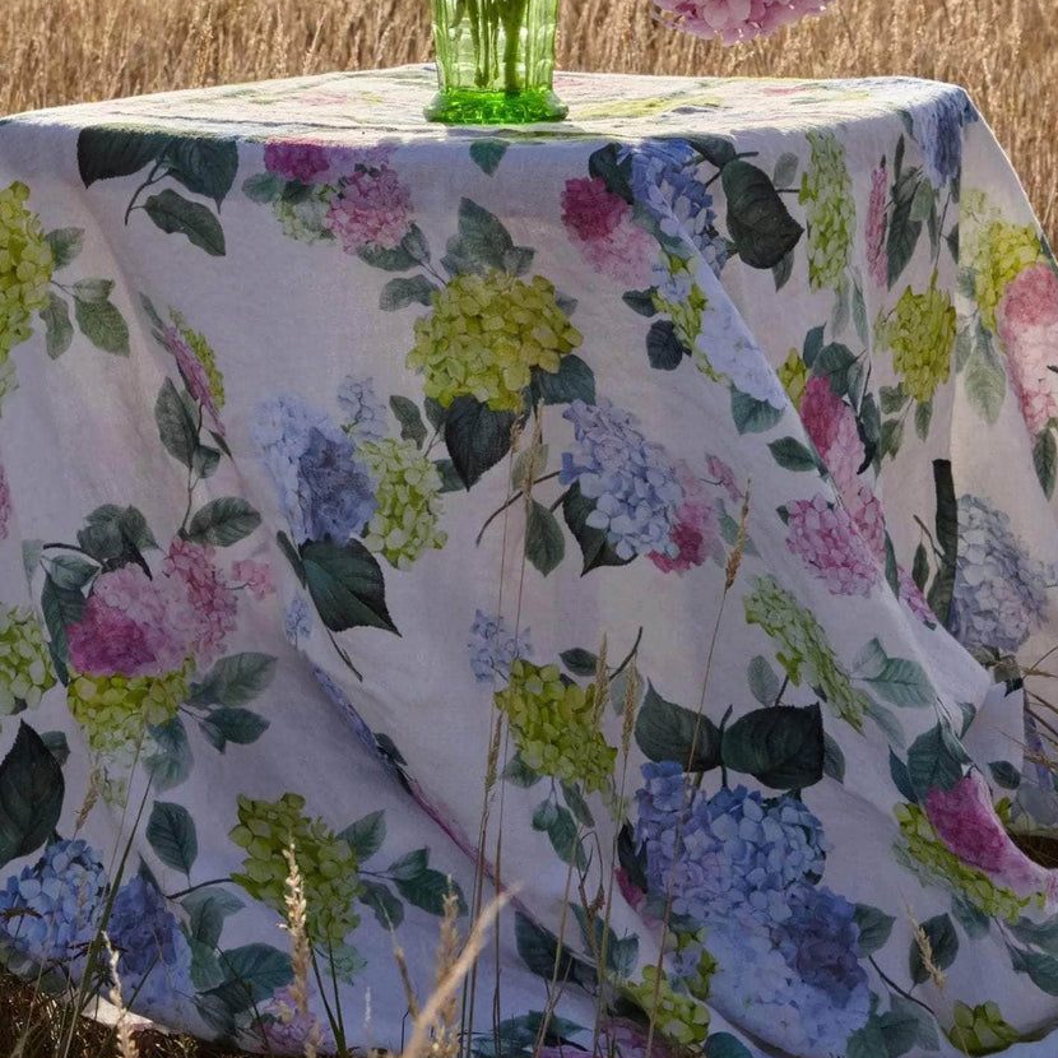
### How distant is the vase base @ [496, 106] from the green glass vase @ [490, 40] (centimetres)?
From the green glass vase @ [490, 40] to the vase base @ [496, 106] it is 3.8 cm.

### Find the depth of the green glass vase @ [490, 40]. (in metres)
Relative to the camera, the green glass vase @ [490, 40] sits at a depth of 1.478 m.

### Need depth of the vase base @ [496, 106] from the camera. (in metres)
The camera is separated from the vase base @ [496, 106] by 1.484 m.

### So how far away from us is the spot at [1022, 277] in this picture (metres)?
The distance from the camera to the spot at [1022, 277] is 1.768 m.

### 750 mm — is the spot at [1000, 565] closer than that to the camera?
No

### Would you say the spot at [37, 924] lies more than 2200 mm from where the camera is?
No

